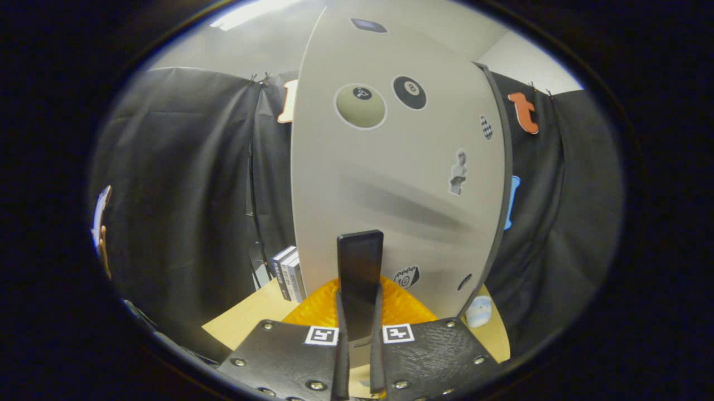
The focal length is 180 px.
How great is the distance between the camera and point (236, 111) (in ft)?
2.058

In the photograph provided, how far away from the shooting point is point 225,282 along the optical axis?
70.8cm

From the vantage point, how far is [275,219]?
2.575 feet

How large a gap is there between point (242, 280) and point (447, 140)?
1.132 m

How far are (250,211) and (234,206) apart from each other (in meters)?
0.089

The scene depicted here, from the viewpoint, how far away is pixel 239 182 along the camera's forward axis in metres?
0.736

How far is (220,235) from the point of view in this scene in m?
0.695

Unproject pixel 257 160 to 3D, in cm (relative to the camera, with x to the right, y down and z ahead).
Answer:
(-48.9, -25.7, 74.3)

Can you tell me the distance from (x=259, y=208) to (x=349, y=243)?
0.838 m

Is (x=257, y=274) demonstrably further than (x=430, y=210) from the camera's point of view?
Yes

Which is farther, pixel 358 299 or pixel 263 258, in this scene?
pixel 263 258

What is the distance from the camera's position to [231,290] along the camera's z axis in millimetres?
737

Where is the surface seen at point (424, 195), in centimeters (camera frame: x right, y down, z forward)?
(5.0, -1.1, 13.8)

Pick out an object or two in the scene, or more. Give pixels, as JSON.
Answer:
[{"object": "light wooden bench", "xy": [245, 320]}, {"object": "pale grey cabinet door", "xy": [390, 184]}]

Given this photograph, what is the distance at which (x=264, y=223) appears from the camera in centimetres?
80.4

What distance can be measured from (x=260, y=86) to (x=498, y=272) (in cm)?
173.5

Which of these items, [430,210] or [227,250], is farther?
[227,250]

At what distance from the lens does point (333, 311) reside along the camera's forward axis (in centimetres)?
8.9
